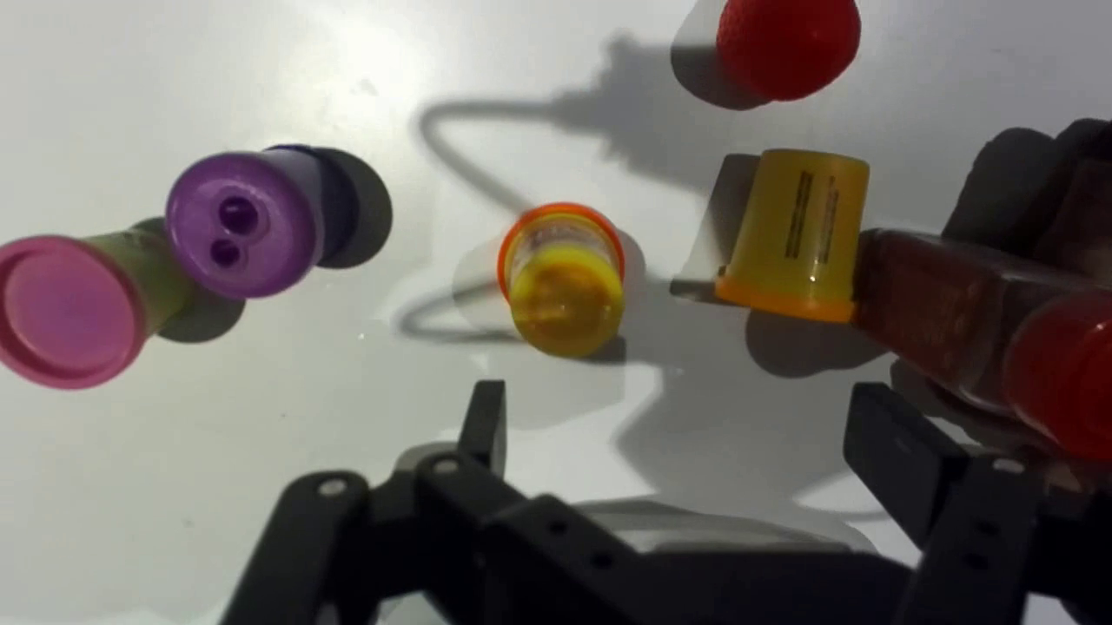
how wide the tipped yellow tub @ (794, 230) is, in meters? The breadth of the tipped yellow tub @ (794, 230) is about 0.040 meters.
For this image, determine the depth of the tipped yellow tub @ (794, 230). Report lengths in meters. Measured from the camera, the tipped yellow tub @ (794, 230) is 0.219 meters away.
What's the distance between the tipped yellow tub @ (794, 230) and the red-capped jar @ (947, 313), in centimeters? The tipped yellow tub @ (794, 230) and the red-capped jar @ (947, 313) sit about 5.5 centimeters from each other.
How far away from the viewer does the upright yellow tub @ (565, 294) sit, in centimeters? Measured from the camera, the upright yellow tub @ (565, 294) is 20.2 centimeters away.
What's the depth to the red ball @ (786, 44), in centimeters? The estimated depth of the red ball @ (786, 44) from the camera is 20.3 centimeters.
